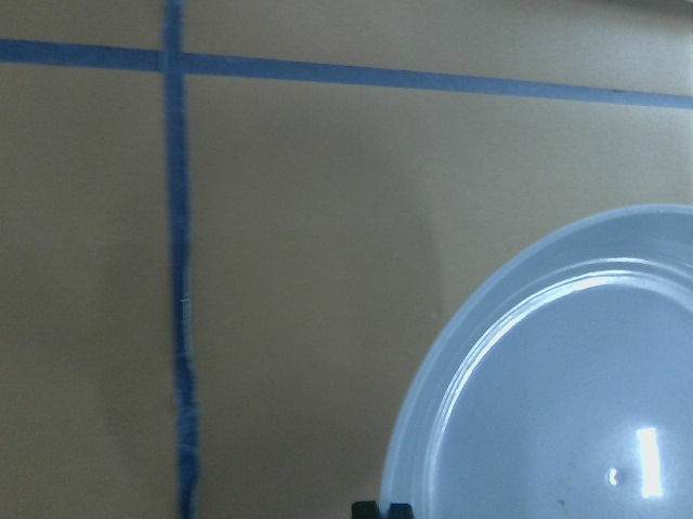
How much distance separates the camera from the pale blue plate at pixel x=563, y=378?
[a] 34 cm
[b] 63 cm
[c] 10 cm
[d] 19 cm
d
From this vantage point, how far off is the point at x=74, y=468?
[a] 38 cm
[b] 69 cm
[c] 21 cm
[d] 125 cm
c
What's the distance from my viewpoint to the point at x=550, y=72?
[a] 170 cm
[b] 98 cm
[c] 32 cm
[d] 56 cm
c
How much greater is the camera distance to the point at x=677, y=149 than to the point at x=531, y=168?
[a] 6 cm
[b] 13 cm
a
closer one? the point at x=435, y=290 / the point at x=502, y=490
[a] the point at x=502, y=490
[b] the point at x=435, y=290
a
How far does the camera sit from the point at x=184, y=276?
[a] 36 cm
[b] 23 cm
b
